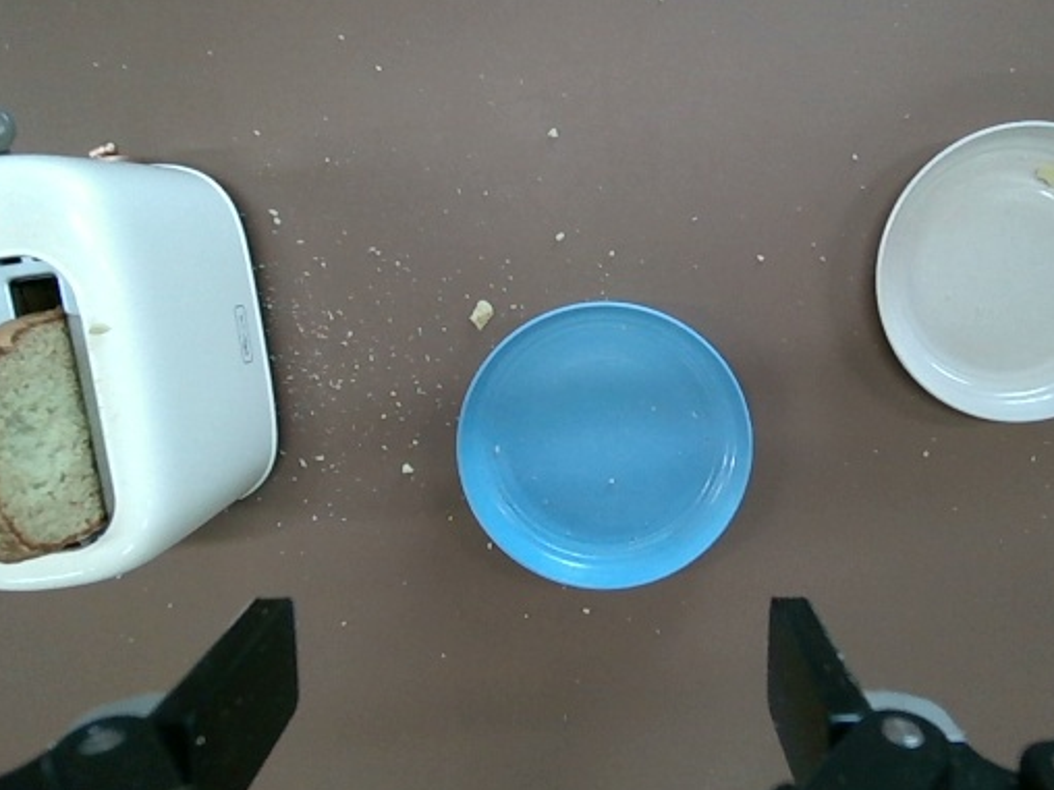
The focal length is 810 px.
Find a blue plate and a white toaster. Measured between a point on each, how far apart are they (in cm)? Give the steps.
Blue plate: at (604, 426), depth ≈ 55.5 cm
White toaster: at (129, 245), depth ≈ 40.5 cm
Gap in the image plane ≈ 26.9 cm
Depth gap = 55.5 − 40.5 = 15.0 cm
Straight-line distance = √(gap in the image plane² + depth gap²) = √(26.9² + 15.0²) = 30.8 cm
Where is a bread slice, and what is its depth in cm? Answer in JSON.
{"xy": [9, 417], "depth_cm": 35.2}
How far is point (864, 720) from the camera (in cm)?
10.8
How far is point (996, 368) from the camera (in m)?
0.544
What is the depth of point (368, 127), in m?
0.540
